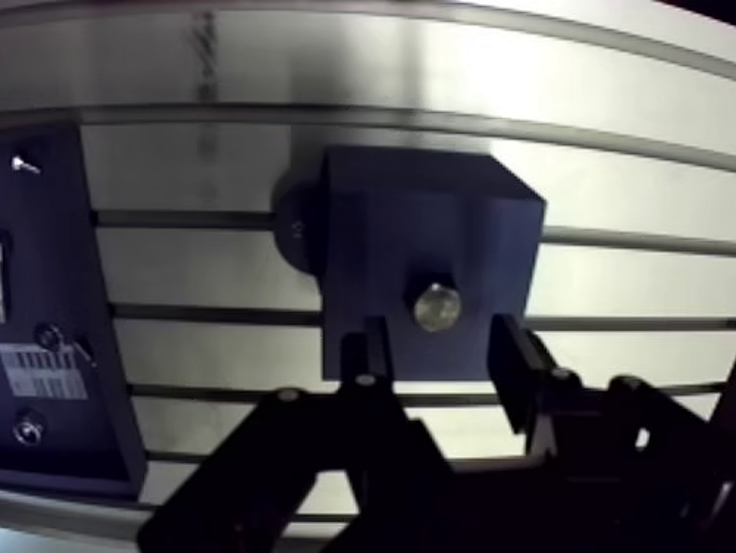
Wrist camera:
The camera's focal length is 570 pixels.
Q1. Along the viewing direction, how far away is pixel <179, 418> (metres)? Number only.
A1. 0.30

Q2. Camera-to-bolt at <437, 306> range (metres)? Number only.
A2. 0.19

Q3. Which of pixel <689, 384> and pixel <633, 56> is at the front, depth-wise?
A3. pixel <633, 56>

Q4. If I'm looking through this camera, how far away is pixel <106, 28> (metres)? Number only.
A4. 0.21

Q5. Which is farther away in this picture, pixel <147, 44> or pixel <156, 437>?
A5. pixel <156, 437>

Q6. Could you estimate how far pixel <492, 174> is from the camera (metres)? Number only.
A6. 0.21

